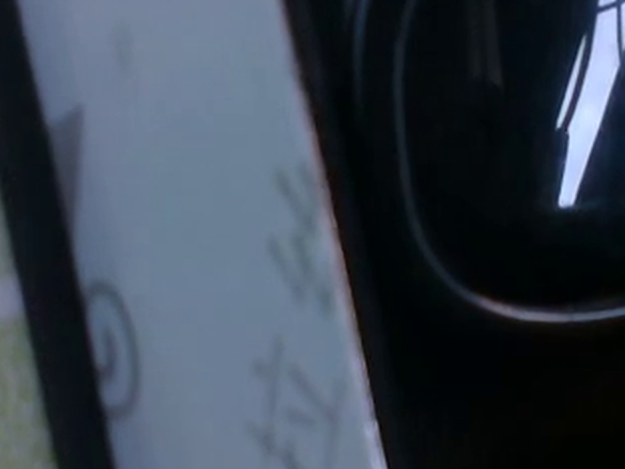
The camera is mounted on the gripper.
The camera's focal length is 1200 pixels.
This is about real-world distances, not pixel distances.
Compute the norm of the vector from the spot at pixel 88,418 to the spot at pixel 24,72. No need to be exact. 0.03 m
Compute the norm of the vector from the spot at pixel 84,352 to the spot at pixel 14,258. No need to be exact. 0.01 m
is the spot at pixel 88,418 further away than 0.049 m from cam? yep
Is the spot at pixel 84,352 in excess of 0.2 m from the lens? nope
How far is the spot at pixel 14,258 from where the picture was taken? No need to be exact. 0.10 m
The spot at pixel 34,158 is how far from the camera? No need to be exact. 0.10 m
